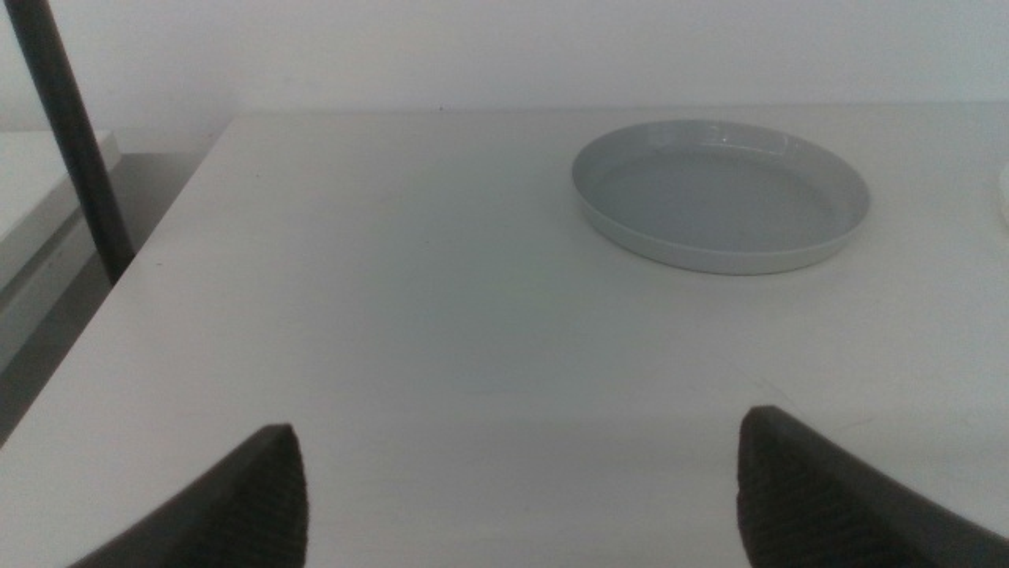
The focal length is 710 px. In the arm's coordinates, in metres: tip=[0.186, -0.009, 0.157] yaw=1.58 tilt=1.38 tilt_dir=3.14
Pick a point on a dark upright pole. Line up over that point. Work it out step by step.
Dark upright pole: at (71, 134)
Spot straight below the gripper: below the picture
Offset right in the picture ≈ -0.239 m
Offset up in the picture ≈ 0.300 m
Picture right, in the arm's axes = (cos(yaw), sin(yaw)) = (cos(1.58), sin(1.58)) = (-0.009, 1.000)
Picture up, in the arm's axes = (-sin(yaw), cos(yaw)) = (-1.000, -0.009)
Move = offset right · picture right + offset up · picture up = -0.239 · (-0.009, 1.000) + 0.300 · (-1.000, -0.009) = (-0.298, -0.242) m
New position = tip + move = (0.186, -0.009) + (-0.298, -0.242) = (-0.112, -0.251) m
Distance to move = √((-0.298)² + (-0.242)²) = 0.384 m
Lined up already (within 0.02 m)? 0.384 ≥ 0.02, so no
